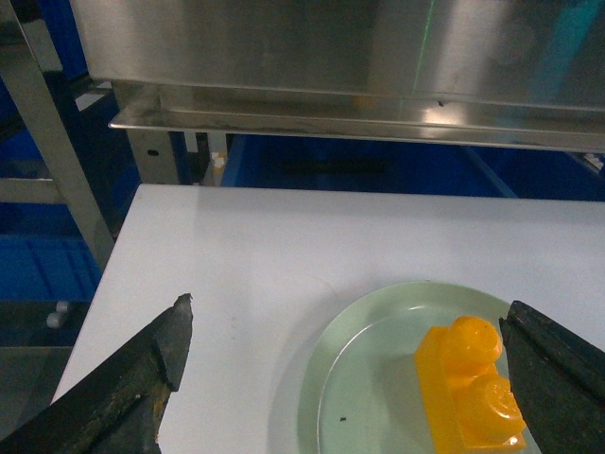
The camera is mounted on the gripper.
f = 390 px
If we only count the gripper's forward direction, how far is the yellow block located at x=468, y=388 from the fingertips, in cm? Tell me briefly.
4.1 cm from the fingertips.
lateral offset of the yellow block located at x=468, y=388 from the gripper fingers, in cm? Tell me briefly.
6.5 cm right, roughly.
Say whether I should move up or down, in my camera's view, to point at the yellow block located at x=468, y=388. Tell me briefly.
Nudge it down.
